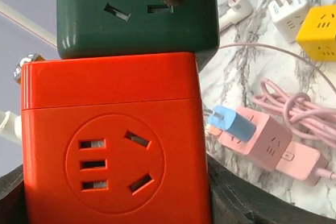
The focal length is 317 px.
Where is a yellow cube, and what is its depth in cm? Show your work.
Position in the image: (331, 31)
Edge pixels: (332, 4), (332, 61)
Apparent size = 61 - 4 = 57 px
Real size ≈ 7.9 cm
Distance = focal length × real size / apparent size = 317 × 7.9 / 57 = 43.9 cm
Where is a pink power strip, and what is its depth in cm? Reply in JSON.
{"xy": [275, 147], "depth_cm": 40.9}
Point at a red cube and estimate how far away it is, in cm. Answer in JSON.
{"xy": [118, 156], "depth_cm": 9.9}
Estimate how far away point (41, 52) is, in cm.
76.7
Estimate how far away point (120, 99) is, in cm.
10.1
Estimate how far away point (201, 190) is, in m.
0.100
